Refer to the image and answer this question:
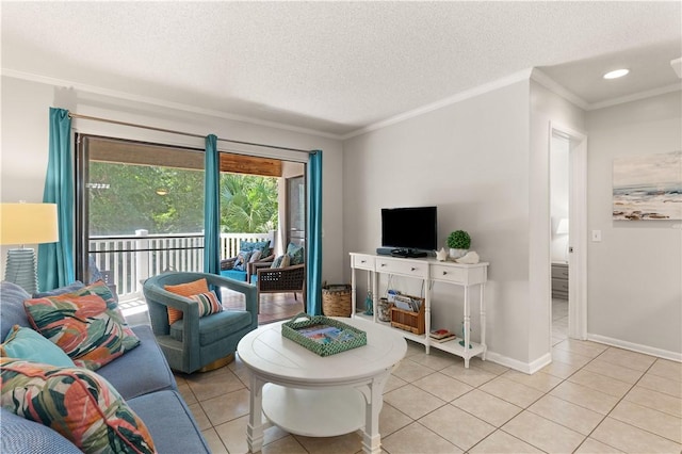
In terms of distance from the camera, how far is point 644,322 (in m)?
3.29

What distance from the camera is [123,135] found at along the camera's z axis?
11.0ft

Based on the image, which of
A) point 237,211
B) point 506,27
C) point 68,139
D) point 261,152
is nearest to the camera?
point 506,27

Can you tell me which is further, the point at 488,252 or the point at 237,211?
the point at 237,211

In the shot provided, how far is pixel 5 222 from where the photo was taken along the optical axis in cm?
225

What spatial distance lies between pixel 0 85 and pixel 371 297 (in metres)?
4.07

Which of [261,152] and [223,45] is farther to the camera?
[261,152]

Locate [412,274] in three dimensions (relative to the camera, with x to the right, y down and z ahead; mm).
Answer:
(711, 469, 3424)

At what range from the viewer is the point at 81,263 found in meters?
3.23

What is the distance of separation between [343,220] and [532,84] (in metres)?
2.86

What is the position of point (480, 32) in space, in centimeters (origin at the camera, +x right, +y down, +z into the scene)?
(91, -128, 228)

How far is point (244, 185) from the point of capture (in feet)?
26.1

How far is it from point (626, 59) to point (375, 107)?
2127 mm

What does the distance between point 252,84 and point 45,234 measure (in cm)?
198

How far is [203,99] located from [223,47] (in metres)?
1.20

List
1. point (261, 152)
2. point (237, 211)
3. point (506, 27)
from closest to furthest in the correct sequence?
point (506, 27), point (261, 152), point (237, 211)

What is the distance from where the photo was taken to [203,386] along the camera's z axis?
2.67m

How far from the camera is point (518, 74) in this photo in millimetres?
2891

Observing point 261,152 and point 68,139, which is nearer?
point 68,139

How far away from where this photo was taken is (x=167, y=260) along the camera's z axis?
12.6 ft

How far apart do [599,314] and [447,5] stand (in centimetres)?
342

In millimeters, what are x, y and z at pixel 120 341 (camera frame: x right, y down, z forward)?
(-1273, 663, 2002)

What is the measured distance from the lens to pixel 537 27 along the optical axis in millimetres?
2209
